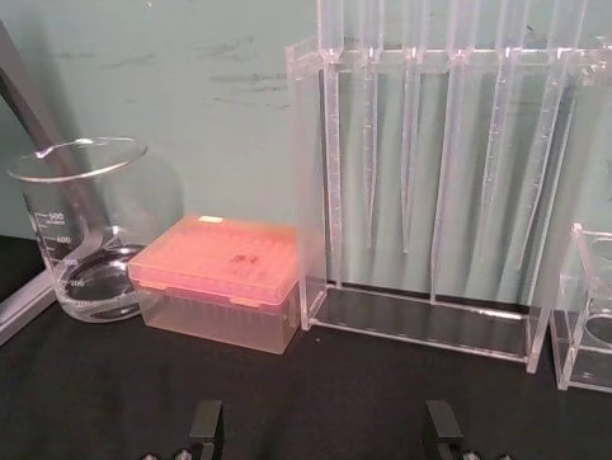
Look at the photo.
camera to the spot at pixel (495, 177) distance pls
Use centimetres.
about 32.7 cm
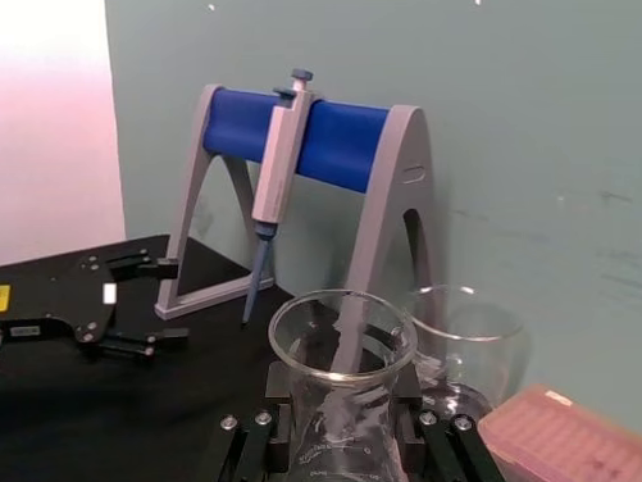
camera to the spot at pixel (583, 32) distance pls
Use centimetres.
about 35.4 cm
